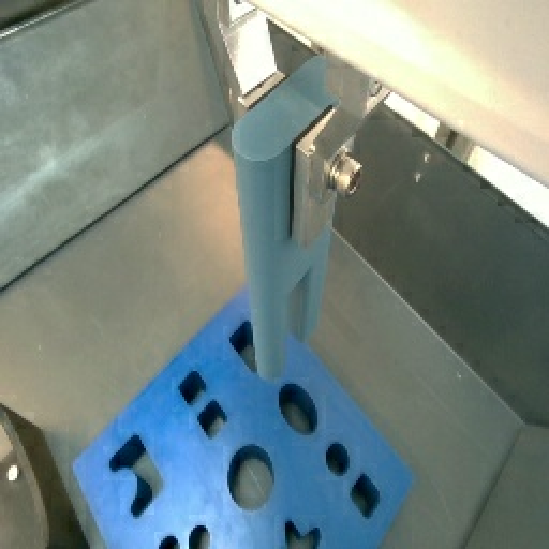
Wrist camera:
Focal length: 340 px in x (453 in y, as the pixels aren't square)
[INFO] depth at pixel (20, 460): 30.5 cm
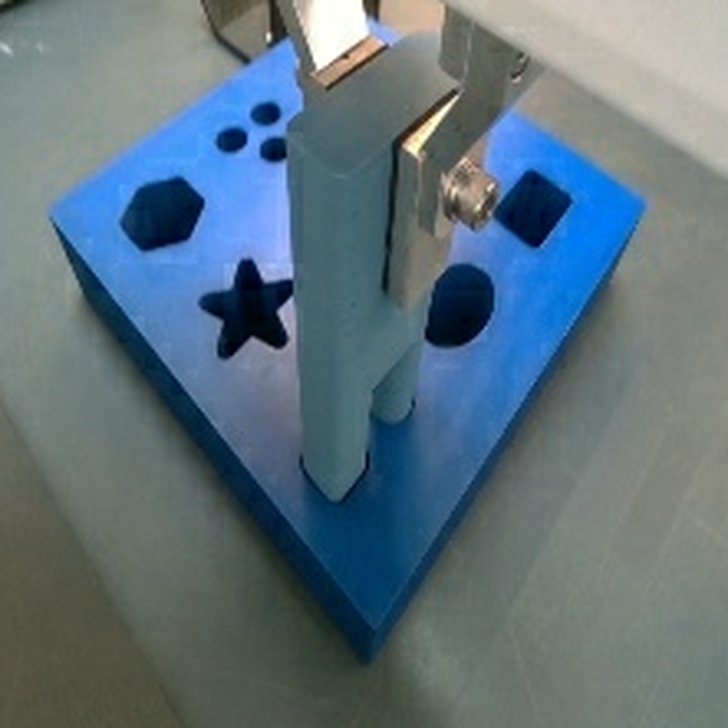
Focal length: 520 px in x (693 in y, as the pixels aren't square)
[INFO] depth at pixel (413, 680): 22.2 cm
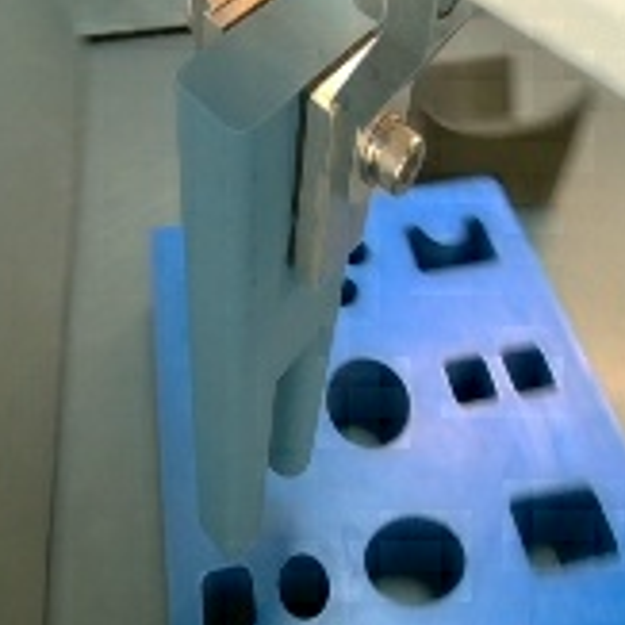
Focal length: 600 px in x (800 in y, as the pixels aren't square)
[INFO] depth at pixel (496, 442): 30.9 cm
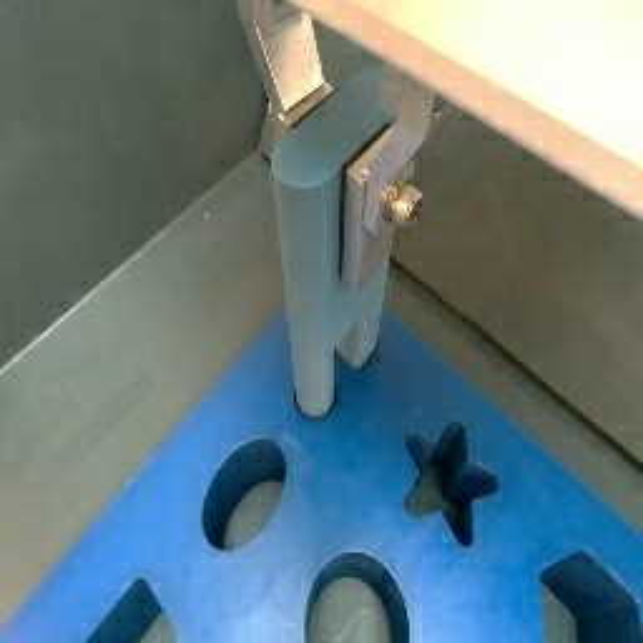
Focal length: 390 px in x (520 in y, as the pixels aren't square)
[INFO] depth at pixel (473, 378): 27.0 cm
